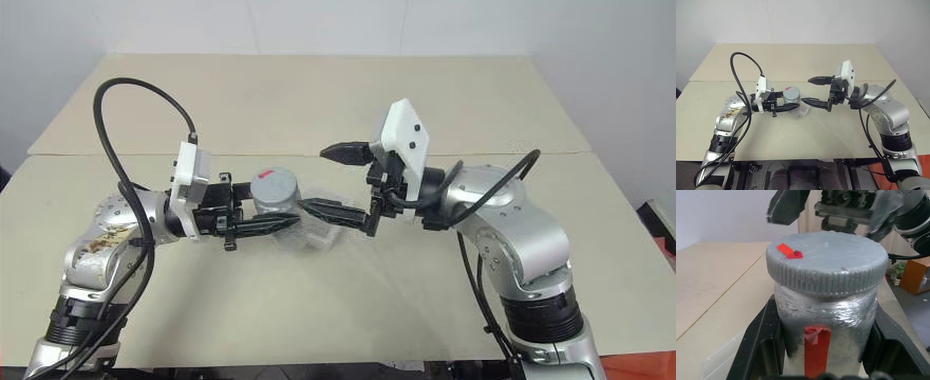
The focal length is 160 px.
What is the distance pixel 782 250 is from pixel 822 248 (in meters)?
0.016

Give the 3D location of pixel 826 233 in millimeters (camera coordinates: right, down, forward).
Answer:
(11, -25, 76)

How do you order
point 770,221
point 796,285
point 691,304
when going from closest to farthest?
1. point 796,285
2. point 770,221
3. point 691,304

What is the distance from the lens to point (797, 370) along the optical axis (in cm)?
7.4

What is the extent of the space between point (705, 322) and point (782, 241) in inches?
11.90

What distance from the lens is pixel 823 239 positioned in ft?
0.230

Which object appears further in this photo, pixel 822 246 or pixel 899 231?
pixel 899 231

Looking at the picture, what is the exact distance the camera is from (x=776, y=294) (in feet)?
0.208

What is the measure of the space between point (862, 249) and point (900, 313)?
0.277m

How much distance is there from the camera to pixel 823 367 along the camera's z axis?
67 millimetres

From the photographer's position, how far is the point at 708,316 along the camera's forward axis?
12.19 inches

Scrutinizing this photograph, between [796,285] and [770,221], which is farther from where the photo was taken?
[770,221]

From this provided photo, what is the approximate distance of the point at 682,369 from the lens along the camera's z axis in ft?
0.699

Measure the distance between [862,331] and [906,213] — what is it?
0.805ft

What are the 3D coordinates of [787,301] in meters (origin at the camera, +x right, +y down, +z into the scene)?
(-0.006, 0.006, 0.059)

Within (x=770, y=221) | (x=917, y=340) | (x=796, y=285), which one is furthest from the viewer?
(x=917, y=340)

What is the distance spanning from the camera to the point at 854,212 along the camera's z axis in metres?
0.130

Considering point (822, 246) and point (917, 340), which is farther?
point (917, 340)

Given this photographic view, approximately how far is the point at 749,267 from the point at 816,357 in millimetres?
485

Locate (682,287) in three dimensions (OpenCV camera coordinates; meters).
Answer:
(-0.327, 0.005, 0.412)

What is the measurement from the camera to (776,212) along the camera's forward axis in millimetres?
99

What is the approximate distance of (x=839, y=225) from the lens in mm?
140

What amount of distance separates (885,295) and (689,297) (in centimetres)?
45.4
